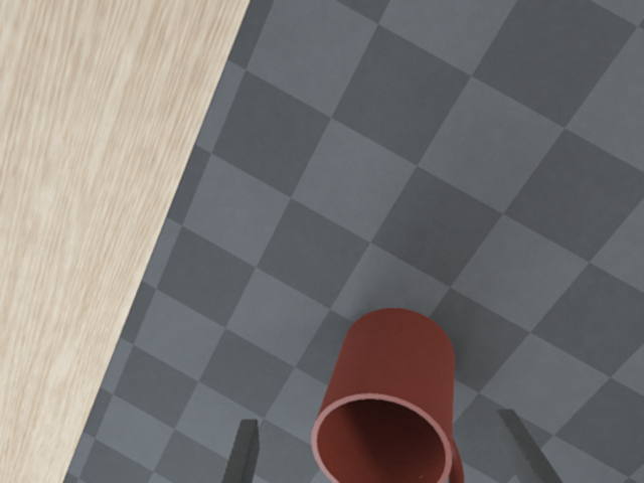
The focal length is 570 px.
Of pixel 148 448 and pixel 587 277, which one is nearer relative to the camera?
pixel 587 277

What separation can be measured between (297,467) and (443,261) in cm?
21.3

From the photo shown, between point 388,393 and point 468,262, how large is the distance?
103 millimetres

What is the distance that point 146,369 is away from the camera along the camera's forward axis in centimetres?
44.2

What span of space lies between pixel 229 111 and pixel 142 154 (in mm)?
1039

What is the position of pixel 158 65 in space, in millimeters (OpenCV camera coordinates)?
(-352, -378, 1219)

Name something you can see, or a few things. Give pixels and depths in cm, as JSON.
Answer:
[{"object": "mug", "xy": [383, 429], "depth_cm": 37.0}]

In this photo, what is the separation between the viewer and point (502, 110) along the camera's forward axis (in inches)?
12.15

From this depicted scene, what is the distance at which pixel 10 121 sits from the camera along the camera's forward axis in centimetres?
135.7

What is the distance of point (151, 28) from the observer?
1.191 m

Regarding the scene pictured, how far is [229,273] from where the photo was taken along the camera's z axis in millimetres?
390

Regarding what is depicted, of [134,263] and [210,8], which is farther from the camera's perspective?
[134,263]

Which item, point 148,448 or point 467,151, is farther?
point 148,448

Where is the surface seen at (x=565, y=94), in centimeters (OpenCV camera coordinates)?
(12.8, -7.8, 29.8)

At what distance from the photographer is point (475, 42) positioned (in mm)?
299

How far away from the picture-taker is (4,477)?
1904mm

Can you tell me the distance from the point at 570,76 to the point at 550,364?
0.178 meters

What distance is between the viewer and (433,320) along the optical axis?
36.8 cm
